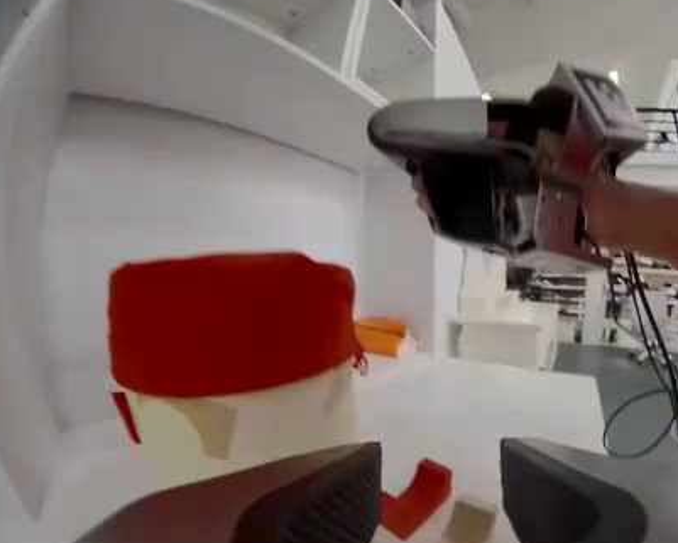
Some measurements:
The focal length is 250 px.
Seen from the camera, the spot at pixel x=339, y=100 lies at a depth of 40.8 centimeters.
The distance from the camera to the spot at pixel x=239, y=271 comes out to 13.0 centimeters.
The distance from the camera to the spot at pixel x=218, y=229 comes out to 49.1 centimeters.
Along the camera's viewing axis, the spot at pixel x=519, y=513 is 4.2 centimeters out.
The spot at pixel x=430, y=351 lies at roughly 52.4 centimeters from the camera.
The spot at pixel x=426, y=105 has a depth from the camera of 14.4 centimeters.
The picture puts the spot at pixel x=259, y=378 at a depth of 12.8 centimeters.
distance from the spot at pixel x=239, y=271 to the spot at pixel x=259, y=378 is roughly 5.4 centimeters
